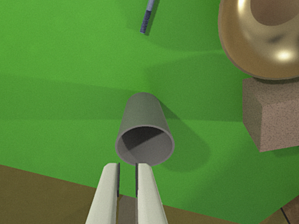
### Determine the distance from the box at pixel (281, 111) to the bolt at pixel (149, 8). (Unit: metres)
0.22

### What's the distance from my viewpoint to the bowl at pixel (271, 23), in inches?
12

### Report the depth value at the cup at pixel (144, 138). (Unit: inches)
15

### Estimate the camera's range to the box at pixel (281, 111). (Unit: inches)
13

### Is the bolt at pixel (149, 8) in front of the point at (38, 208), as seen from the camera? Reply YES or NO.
YES

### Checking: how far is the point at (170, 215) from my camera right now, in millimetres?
2343

